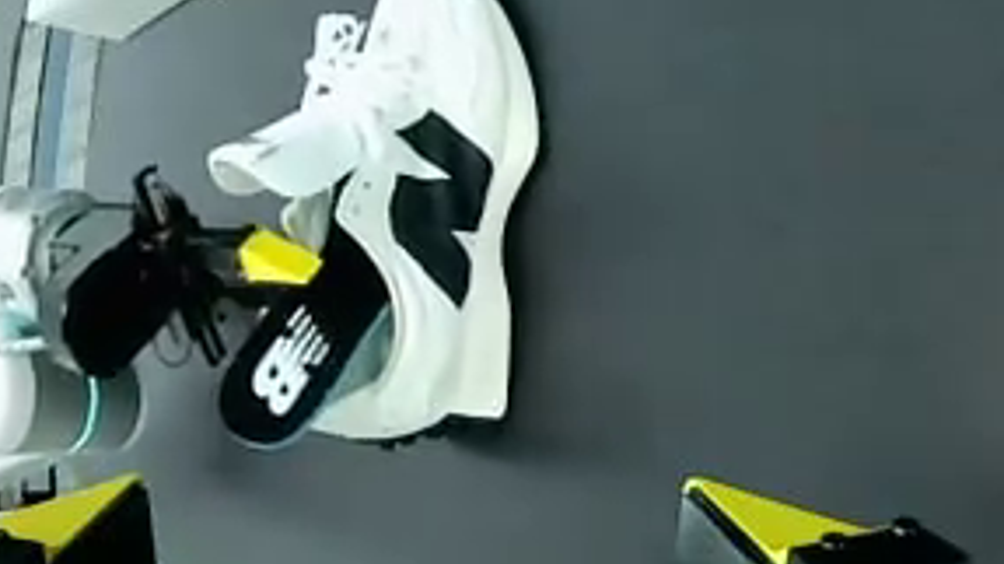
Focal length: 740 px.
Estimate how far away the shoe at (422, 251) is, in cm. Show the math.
Real span ~ 25.5 cm
Opposite edges: (329, 19), (490, 419)
Apparent span = sqrt((490 - 329)**2 + (419 - 19)**2) = 431 px
Depth = focal length * real span / apparent span = 740 * 25.5 / 431 = 43.8 cm
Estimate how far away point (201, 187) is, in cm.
71.4
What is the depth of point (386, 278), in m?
0.37
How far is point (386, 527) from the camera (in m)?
0.49
